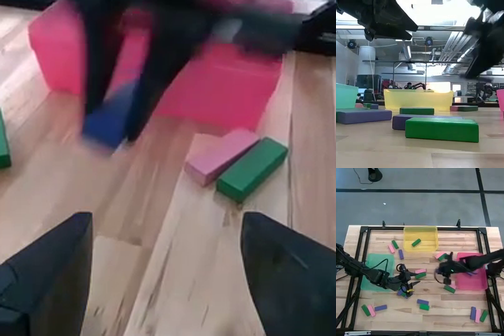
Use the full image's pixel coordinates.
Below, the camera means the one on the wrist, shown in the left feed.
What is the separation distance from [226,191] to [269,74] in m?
0.11

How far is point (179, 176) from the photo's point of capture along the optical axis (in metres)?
0.36

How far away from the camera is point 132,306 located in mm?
267

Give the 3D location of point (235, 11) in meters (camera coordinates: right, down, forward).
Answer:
(0.035, -0.081, 0.212)

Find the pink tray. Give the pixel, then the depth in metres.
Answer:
[219,71], 0.360 metres

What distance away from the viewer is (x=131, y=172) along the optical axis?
0.36 meters

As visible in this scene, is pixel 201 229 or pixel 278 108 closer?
pixel 201 229

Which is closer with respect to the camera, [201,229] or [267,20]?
[267,20]

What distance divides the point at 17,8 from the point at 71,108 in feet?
0.91

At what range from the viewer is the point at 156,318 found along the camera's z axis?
263mm

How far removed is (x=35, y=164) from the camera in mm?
356

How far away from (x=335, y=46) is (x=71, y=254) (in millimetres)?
529

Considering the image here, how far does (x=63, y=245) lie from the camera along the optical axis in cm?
8.2

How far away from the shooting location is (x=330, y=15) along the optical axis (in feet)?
1.65

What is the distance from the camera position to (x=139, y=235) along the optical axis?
308 millimetres

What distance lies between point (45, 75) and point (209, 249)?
0.26 m

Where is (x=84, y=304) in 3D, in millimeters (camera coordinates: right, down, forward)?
(-20, 32, 94)
